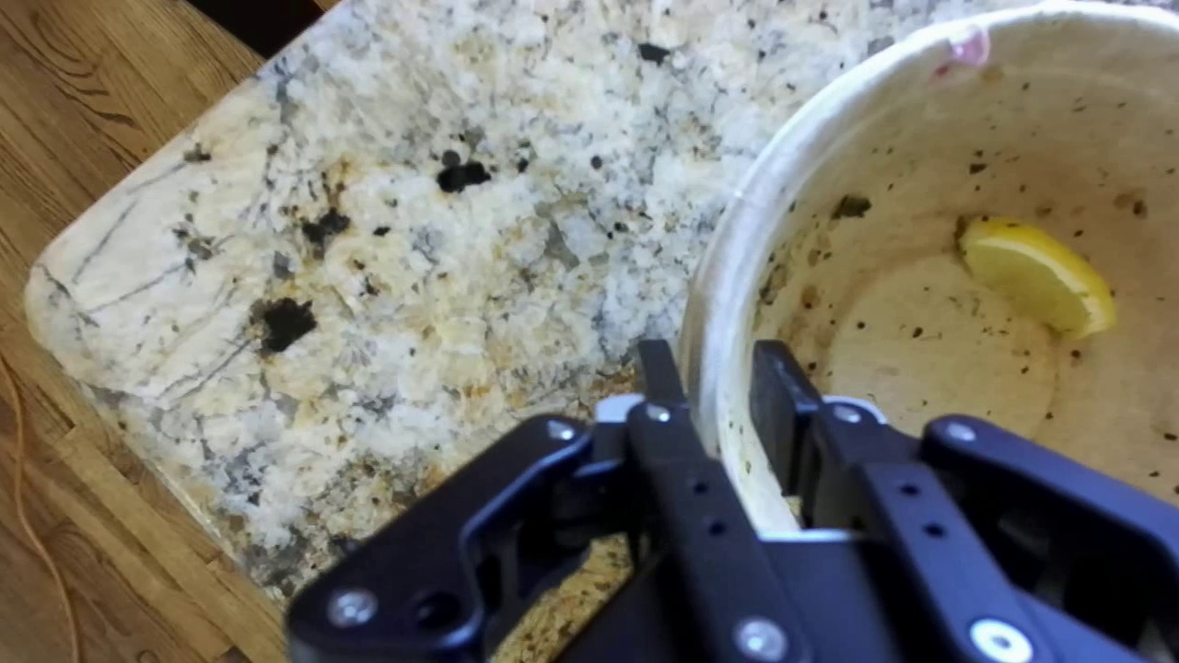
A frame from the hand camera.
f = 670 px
the lemon wedge at column 1036, row 275 width estimate (millimetres) = 25
the lemon wedge at column 1036, row 275 camera depth (millimetres) = 211
the lemon wedge at column 1036, row 275 len (millimetres) = 55
